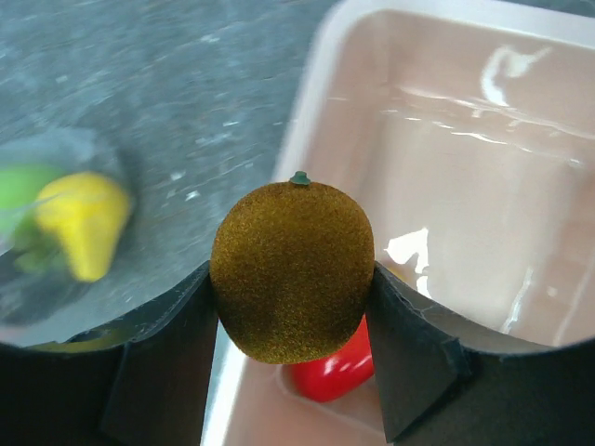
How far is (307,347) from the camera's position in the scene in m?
0.119

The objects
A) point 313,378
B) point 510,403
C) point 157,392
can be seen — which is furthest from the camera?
point 313,378

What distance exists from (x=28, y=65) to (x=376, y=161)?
1.205 ft

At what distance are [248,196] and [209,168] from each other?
0.229 m

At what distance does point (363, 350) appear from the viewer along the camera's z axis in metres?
0.267

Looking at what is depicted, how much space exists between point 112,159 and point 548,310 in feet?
1.366

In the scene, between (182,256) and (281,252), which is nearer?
(281,252)

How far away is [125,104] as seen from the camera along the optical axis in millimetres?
351

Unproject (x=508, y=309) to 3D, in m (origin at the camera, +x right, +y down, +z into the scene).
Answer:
(0.173, 0.070, 0.295)

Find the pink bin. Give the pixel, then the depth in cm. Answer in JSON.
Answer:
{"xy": [465, 186], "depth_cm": 29.2}

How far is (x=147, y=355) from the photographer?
0.229ft

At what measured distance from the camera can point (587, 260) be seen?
10.95 inches

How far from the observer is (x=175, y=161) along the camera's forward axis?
34.6cm

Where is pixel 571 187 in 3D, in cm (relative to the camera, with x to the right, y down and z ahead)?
(21.0, -2.8, 27.5)

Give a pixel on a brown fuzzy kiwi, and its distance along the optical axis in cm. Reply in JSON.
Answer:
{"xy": [294, 265], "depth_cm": 11.5}

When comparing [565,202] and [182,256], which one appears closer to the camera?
[565,202]

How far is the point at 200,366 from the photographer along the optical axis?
10.7cm

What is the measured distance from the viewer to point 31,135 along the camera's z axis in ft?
1.249

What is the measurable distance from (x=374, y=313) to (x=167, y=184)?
0.283 meters
